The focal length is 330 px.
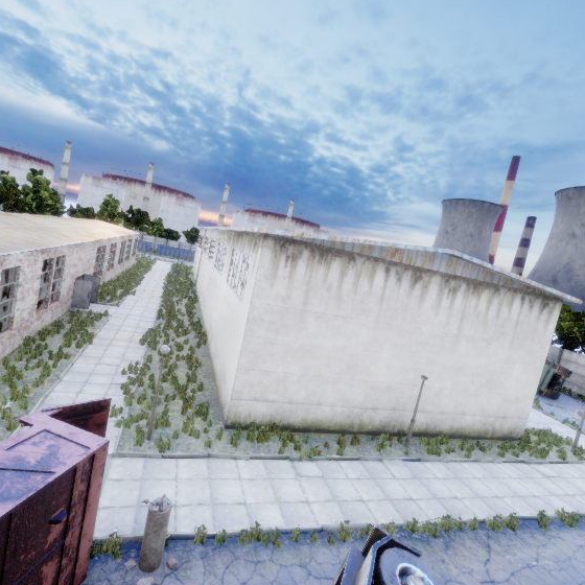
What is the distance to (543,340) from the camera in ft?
59.9

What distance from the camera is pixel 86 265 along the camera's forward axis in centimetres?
2600

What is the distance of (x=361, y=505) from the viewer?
11213mm

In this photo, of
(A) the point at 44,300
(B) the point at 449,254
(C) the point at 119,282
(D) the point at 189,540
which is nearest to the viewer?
(D) the point at 189,540

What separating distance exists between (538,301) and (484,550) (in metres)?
12.1

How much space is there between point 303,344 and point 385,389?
476 cm

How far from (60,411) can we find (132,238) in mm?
46005

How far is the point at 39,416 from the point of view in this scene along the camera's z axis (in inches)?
267

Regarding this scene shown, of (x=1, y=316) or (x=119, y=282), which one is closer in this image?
(x=1, y=316)

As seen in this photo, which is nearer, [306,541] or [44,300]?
[306,541]

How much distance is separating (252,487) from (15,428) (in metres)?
7.89

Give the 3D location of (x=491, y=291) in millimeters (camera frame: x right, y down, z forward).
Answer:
(9526, -48, 16543)

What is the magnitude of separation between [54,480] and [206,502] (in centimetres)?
543

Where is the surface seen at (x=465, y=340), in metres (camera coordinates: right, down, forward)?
(8.28, 2.26, 16.59)

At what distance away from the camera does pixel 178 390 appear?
15.4 meters

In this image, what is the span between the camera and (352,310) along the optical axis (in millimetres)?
14358

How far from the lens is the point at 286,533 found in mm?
9377

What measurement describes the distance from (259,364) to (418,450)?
27.4 feet

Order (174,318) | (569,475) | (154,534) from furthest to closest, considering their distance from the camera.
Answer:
(174,318) → (569,475) → (154,534)

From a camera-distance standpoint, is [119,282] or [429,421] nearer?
[429,421]

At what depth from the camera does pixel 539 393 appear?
1148 inches

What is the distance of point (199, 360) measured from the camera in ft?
63.8

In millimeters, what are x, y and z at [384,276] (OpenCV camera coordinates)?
(3936, -712, 14539)
